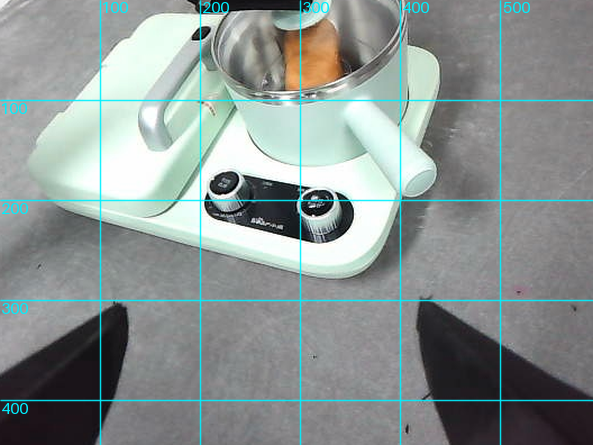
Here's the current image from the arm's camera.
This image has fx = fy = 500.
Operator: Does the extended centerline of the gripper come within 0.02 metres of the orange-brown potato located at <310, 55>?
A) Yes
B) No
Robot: B
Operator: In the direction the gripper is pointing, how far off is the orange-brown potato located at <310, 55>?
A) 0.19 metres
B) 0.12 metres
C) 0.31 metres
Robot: C
